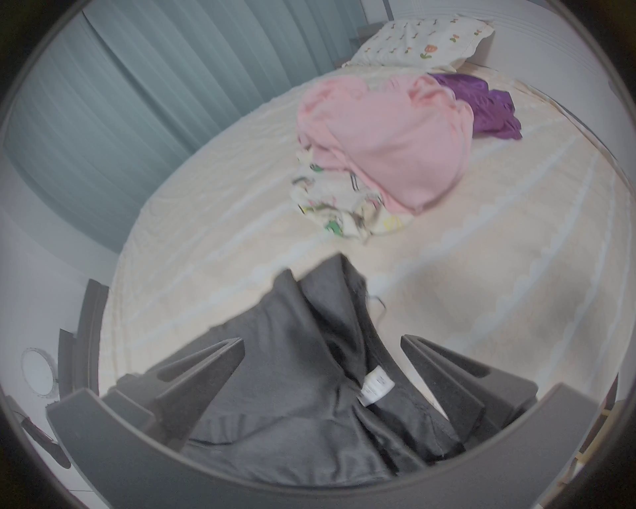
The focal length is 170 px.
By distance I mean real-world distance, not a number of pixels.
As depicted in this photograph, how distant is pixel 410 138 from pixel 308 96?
0.171 metres

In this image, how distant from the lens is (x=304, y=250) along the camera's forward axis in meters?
0.190

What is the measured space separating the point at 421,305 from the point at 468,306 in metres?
0.041

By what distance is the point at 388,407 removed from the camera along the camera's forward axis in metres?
0.099

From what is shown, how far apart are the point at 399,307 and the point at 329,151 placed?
188 mm

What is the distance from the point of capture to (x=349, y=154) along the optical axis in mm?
153

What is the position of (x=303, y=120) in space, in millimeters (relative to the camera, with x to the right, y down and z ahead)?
(-18, -175, 189)

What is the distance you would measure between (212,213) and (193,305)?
0.186m

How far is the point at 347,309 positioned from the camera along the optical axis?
0.126 metres

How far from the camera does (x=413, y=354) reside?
75 mm

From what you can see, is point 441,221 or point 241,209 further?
point 241,209

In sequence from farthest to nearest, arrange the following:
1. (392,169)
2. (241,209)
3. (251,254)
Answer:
(241,209) > (251,254) > (392,169)

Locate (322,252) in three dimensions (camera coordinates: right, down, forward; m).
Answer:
(0.005, -0.003, 0.180)

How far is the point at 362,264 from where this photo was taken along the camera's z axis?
159 millimetres

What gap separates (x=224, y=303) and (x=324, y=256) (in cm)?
14.1

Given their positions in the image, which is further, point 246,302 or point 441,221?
point 246,302

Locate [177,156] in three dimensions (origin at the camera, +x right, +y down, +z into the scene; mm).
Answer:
(-1087, -762, 983)

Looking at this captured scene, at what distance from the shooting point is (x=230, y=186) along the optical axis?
1.105 feet

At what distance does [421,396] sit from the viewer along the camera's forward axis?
0.312 feet

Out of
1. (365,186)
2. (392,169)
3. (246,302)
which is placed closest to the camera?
(392,169)

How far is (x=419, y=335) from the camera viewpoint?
0.117 meters

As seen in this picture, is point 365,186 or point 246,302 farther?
point 246,302

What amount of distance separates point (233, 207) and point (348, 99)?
0.817ft
